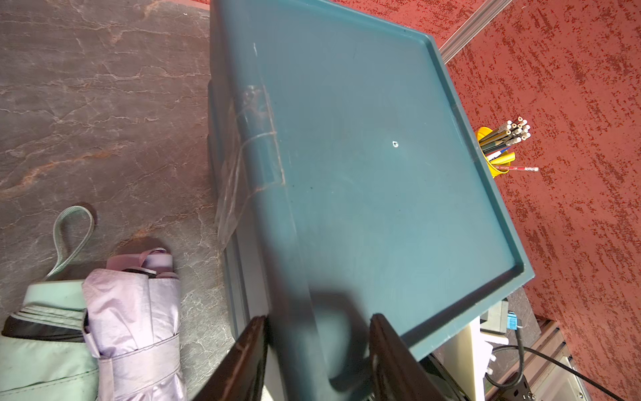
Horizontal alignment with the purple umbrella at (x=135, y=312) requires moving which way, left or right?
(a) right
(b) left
b
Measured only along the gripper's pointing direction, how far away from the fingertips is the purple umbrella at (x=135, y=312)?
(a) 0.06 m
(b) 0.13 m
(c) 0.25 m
a
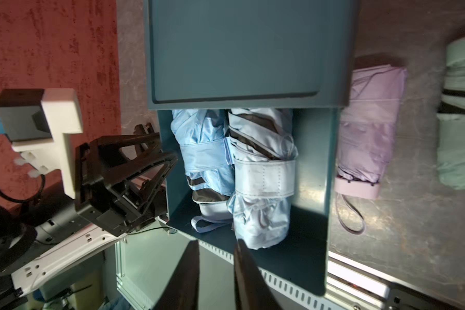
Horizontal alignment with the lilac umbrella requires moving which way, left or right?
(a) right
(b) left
a
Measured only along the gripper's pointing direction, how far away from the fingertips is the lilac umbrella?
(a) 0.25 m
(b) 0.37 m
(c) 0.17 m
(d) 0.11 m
c
